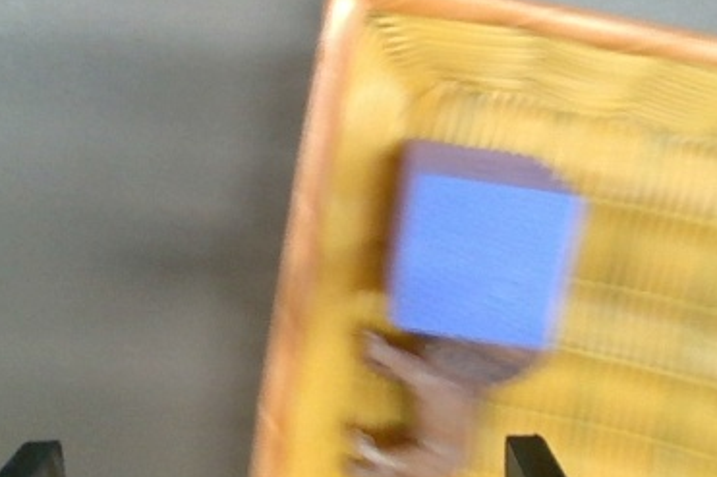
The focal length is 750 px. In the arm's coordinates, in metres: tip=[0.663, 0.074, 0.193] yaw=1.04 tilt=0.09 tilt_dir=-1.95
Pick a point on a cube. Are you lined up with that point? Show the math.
Cube: at (486, 242)
Going straight down, the gripper lands at: (334, 286)
Gap right in the image ≈ 0.055 m
Gap up in the image ≈ 0.022 m
Image right, in the arm's axes = (cos(yaw), sin(yaw)) = (cos(1.04), sin(1.04)) = (0.506, 0.862)
Image up, in the arm's axes = (-sin(yaw), cos(yaw)) = (-0.862, 0.506)
Move = gap right × image right + gap up × image up = 0.055 × (0.506, 0.862) + 0.022 × (-0.862, 0.506) = (0.009, 0.059) m
Goal = tip + move = (0.663, 0.074) + (0.009, 0.059) = (0.672, 0.133) m
Distance to move = √(0.009² + 0.059²) = 0.060 m
Lined up (within 0.02 m)? 0.060 ≥ 0.02, so no
